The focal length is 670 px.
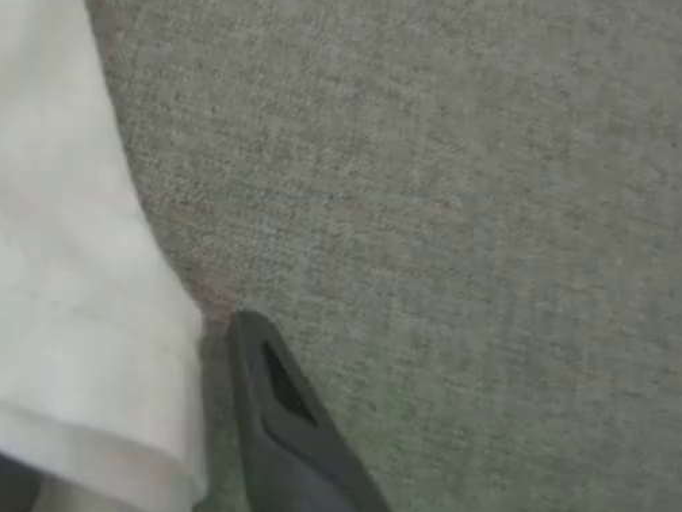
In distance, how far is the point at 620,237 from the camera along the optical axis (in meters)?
0.138

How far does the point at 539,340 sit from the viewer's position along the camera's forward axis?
0.125 metres

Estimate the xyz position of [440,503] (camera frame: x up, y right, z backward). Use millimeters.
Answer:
(-38, 14, -110)

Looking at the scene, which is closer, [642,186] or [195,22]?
[195,22]

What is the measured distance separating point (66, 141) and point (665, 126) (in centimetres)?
11.7

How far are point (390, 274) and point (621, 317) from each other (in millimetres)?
43

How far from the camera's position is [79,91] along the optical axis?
0.096m

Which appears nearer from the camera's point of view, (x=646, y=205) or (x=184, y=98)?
(x=184, y=98)

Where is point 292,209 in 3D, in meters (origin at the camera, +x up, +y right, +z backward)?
(0.008, -0.008, -0.113)

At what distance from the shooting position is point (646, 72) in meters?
0.154

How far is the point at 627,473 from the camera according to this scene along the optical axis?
12.5 cm

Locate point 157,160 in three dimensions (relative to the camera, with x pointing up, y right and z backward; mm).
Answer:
(16, -29, -106)

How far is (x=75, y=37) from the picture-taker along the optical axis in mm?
98

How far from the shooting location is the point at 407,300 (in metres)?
0.117

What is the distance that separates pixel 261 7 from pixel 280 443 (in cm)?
7.9

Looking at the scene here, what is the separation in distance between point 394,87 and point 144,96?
1.82 inches

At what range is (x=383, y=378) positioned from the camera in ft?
0.366

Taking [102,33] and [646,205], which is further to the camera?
[646,205]

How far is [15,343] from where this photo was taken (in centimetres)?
7.0

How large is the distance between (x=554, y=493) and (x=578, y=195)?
0.173 ft

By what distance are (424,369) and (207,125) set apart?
5.3cm
